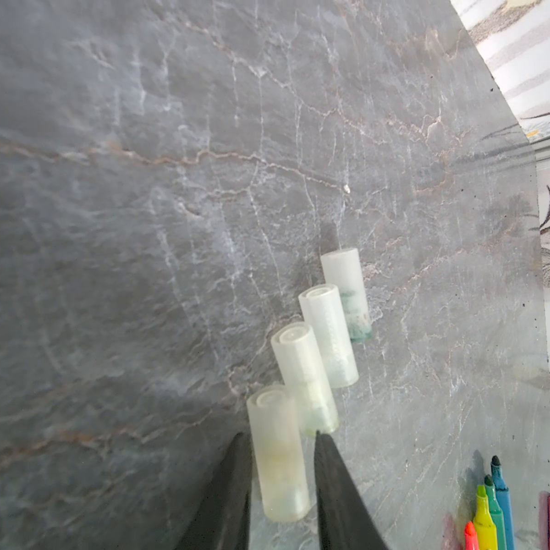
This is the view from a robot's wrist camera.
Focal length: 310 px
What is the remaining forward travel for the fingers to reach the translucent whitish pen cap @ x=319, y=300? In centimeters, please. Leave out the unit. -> 3.6
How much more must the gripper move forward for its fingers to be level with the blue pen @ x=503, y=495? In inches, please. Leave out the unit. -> 3.5
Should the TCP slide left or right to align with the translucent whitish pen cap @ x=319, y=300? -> right
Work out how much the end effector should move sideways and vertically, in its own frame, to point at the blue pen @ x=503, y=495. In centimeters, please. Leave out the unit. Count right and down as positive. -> (+18.8, +18.7)
